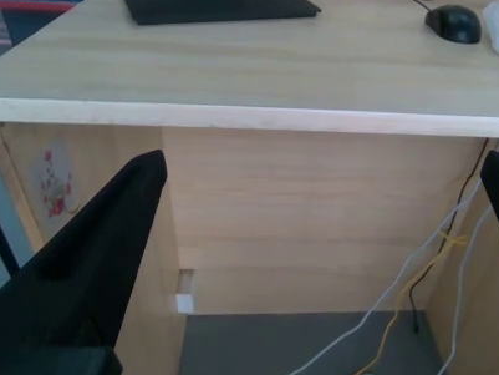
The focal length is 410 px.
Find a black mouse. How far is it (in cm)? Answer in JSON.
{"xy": [453, 21], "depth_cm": 48.8}
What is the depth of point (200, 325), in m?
1.193
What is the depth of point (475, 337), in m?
1.010
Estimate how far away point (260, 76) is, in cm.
36.1
